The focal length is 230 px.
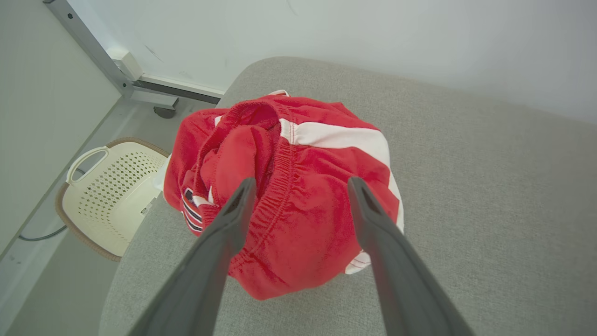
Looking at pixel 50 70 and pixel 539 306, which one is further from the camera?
pixel 50 70

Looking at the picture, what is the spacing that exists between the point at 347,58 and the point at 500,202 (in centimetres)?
42.0

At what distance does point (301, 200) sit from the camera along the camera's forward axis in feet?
0.579

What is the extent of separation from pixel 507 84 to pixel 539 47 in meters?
0.085

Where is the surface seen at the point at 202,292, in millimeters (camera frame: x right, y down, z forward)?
(-27, 31, 62)

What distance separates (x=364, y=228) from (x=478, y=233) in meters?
0.236

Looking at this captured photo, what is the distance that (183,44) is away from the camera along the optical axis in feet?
2.052

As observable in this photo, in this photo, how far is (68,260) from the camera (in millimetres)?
619

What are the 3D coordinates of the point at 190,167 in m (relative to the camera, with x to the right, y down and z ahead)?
(-0.131, -0.013, 0.272)

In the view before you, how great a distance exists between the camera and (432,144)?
0.996 ft

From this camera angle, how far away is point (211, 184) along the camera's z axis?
0.213m

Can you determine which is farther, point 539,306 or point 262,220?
point 539,306

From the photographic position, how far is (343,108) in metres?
0.269

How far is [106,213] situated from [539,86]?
1.120 m

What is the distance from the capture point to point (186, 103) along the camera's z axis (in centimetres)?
85.0

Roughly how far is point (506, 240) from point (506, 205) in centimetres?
4.3

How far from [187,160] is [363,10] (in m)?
0.428

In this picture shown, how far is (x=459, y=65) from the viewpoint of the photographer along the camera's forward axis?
1.512ft

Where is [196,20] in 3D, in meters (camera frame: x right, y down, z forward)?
(-0.256, -0.391, 0.550)

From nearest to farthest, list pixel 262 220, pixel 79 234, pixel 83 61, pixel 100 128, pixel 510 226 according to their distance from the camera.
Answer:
pixel 262 220 < pixel 510 226 < pixel 79 234 < pixel 83 61 < pixel 100 128

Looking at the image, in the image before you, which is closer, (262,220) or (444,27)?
(262,220)

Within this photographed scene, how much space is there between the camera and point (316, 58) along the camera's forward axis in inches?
21.29

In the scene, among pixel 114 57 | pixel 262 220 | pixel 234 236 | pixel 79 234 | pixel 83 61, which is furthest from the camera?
pixel 114 57
